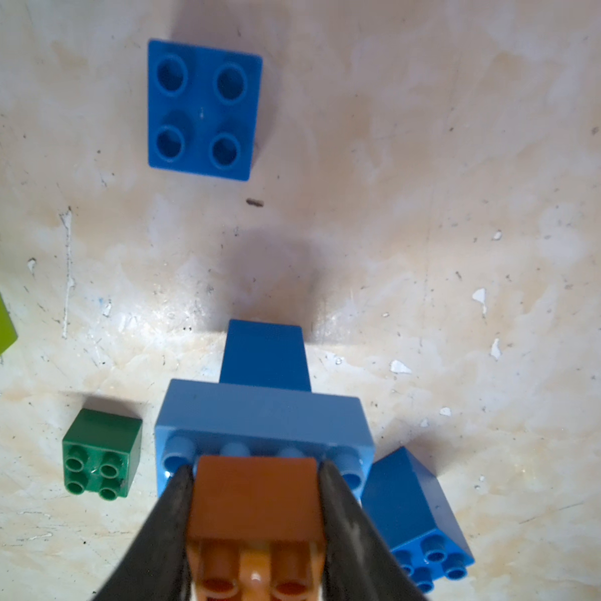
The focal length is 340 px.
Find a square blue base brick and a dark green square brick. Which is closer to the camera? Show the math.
Square blue base brick: pixel (203, 82), depth ~ 9.5 cm
Dark green square brick: pixel (102, 439), depth ~ 16.0 cm
Depths: 9.5 < 16.0
Closer to the camera: square blue base brick
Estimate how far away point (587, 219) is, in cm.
12.4
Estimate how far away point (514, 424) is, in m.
0.165
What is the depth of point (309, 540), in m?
0.075
